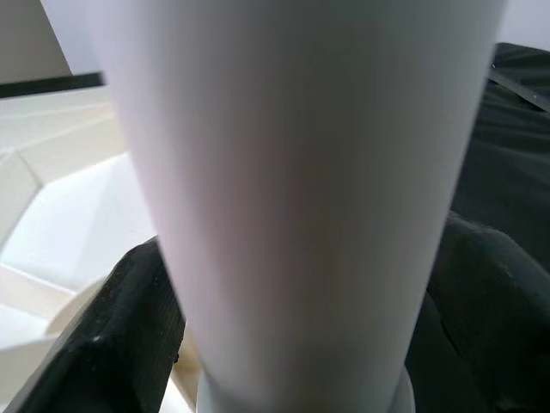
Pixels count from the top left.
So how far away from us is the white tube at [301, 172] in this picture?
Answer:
About 45 mm.
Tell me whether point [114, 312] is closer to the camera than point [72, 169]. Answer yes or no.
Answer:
Yes.
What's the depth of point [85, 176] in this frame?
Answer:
About 293 mm.
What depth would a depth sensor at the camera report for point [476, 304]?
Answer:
About 66 mm.
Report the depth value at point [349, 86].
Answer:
About 39 mm.
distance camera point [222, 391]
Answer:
About 67 mm.
